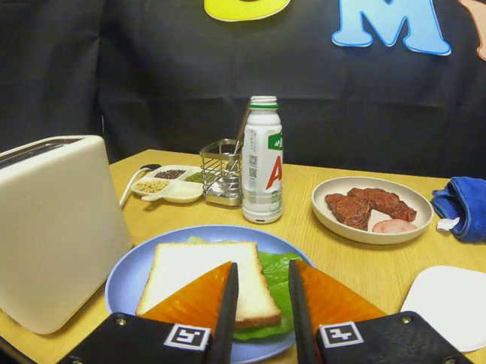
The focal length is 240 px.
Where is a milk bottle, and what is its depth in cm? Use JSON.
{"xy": [262, 159], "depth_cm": 33.0}
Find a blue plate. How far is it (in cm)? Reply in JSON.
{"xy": [127, 284], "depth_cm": 18.5}
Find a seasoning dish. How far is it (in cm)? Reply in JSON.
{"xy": [169, 183], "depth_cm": 45.6}
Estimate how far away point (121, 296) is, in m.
0.161
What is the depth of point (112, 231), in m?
0.219
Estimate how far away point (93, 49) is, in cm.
66.1
